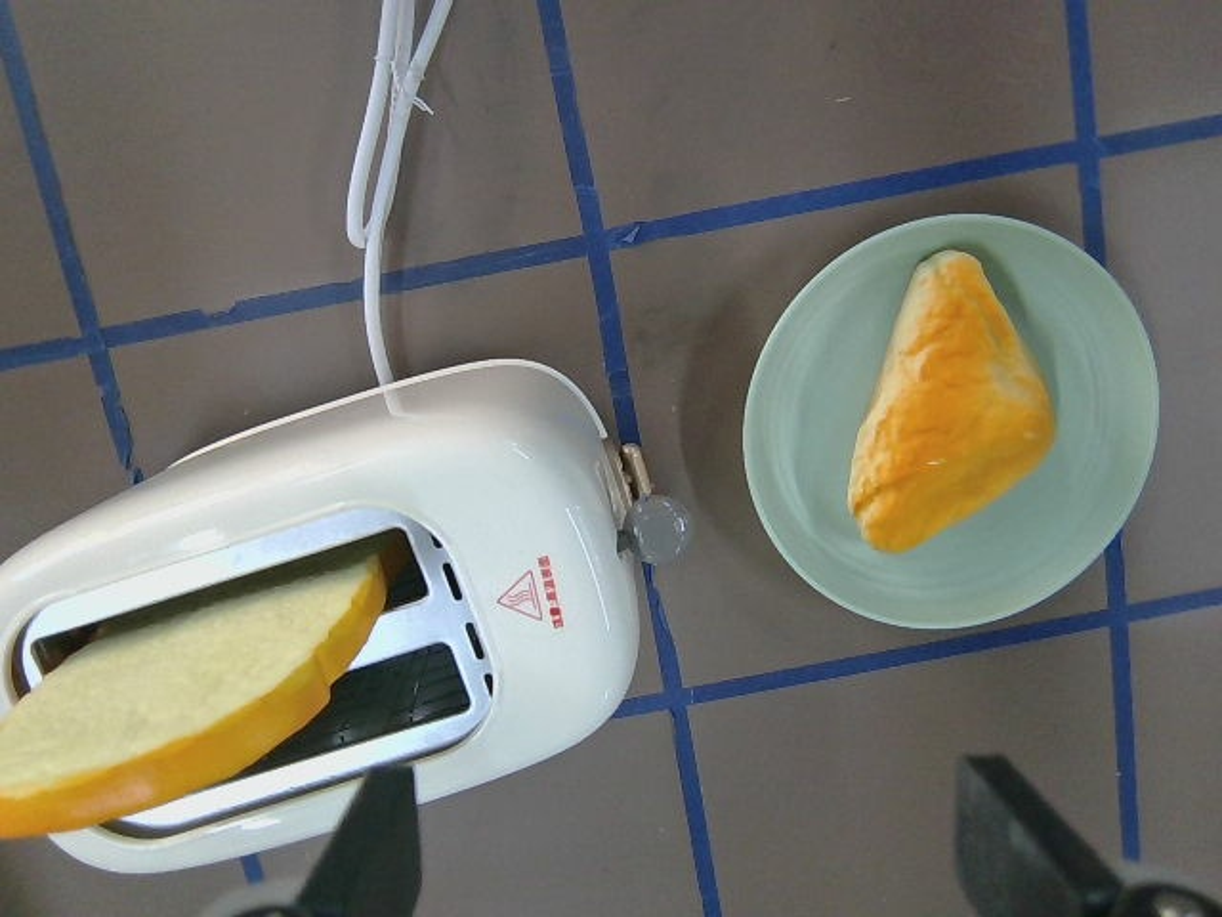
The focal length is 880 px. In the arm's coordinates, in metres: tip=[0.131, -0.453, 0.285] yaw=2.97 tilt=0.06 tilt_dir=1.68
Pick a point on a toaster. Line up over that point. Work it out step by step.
Toaster: at (514, 499)
Going straight down, the gripper lands at: (644, 562)
Offset right in the image ≈ -0.041 m
Offset up in the image ≈ 0.028 m
Image right, in the arm's axes = (cos(yaw), sin(yaw)) = (cos(2.97), sin(2.97)) = (-0.985, 0.171)
Image up, in the arm's axes = (-sin(yaw), cos(yaw)) = (-0.171, -0.985)
Move = offset right × image right + offset up × image up = -0.041 × (-0.985, 0.171) + 0.028 × (-0.171, -0.985) = (0.036, -0.035) m
Goal = tip + move = (0.131, -0.453) + (0.036, -0.035) = (0.167, -0.488) m
Distance to move = √(0.036² + (-0.035)²) = 0.050 m
Lined up before moving (within 0.02 m)? 0.050 ≥ 0.02, so no
